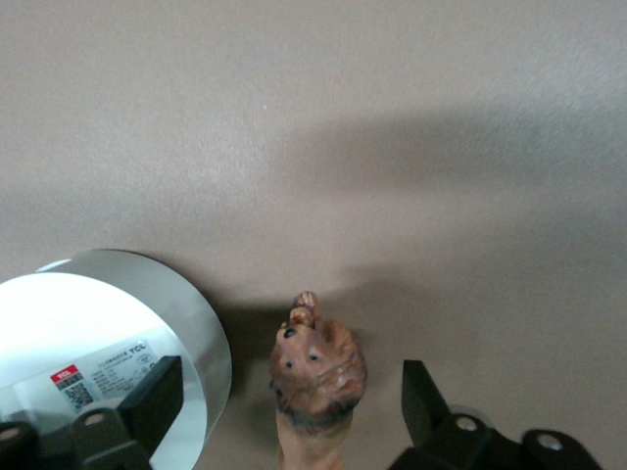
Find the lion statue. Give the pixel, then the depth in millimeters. x=316, y=376, 117 mm
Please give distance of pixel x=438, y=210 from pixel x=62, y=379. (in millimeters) approx. 188 mm
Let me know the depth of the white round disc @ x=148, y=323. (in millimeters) approx. 154 mm
